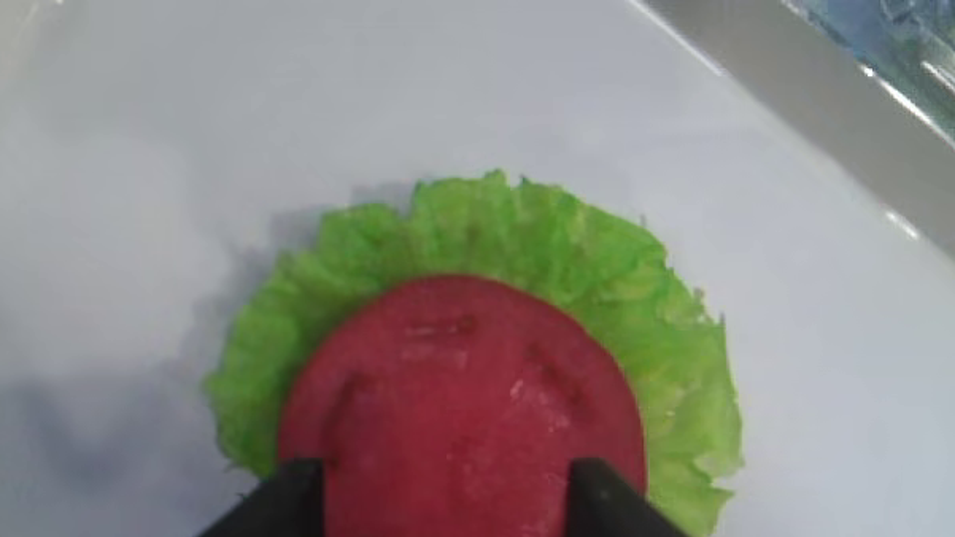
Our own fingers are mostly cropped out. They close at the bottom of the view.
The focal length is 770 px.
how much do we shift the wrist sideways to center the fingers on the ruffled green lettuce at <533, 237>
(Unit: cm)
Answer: right: 2.0 cm
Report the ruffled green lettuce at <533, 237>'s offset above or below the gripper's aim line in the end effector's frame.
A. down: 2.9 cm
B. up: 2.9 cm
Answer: B
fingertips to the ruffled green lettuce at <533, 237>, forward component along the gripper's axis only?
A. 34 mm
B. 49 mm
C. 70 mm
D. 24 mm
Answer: C
